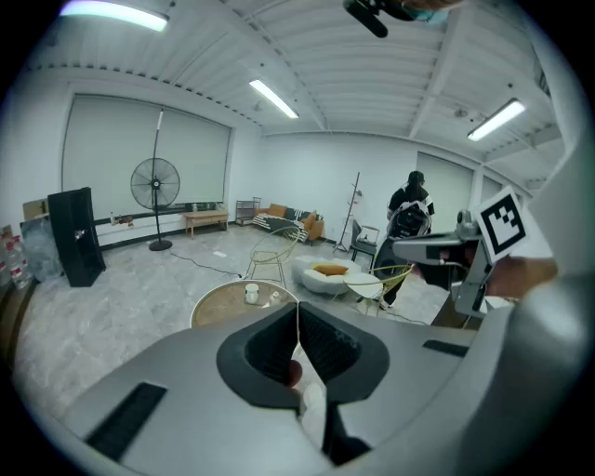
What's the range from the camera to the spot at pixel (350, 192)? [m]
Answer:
3.10
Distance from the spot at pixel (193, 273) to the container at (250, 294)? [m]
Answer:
1.29
